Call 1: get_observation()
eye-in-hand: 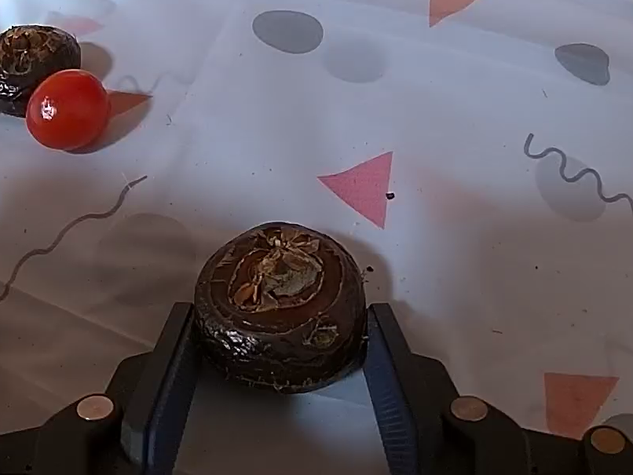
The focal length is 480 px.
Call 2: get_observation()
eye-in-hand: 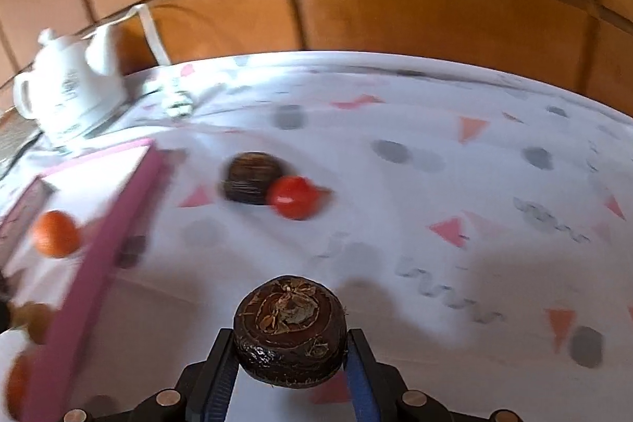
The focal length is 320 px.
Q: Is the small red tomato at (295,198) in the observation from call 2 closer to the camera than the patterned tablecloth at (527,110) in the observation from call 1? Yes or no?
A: no
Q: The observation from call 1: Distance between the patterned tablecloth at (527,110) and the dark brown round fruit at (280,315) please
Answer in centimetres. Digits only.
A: 13
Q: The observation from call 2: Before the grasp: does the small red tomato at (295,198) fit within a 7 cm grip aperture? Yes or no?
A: yes
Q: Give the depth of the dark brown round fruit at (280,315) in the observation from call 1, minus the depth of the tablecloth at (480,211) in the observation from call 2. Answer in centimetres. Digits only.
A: -9
